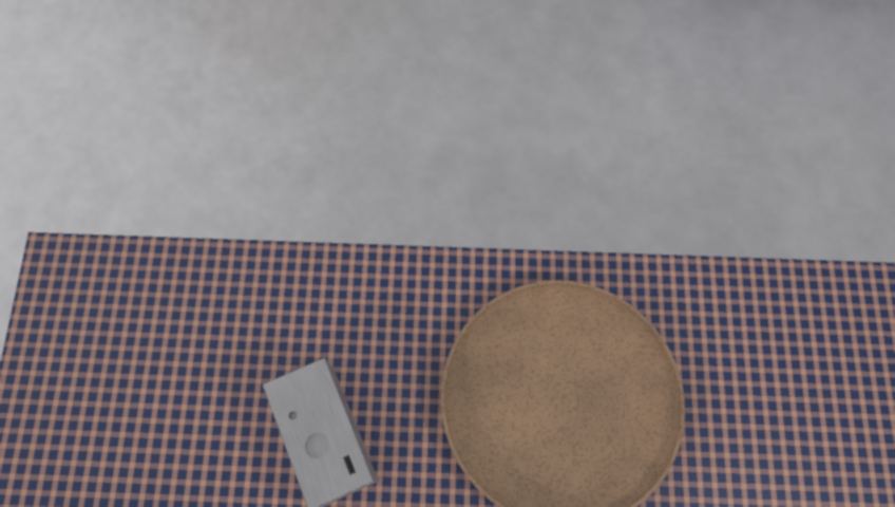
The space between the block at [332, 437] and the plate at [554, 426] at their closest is 7.3 centimeters.
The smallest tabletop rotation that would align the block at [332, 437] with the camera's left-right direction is 66°.
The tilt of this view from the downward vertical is 17°.
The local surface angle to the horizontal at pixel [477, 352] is 17°.
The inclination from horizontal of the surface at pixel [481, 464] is 21°.
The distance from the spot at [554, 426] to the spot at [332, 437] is 20.8 centimeters.
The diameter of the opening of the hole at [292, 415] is 0.7 centimeters.
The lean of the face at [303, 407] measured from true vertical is 90°.
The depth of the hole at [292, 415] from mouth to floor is 0.9 centimeters.
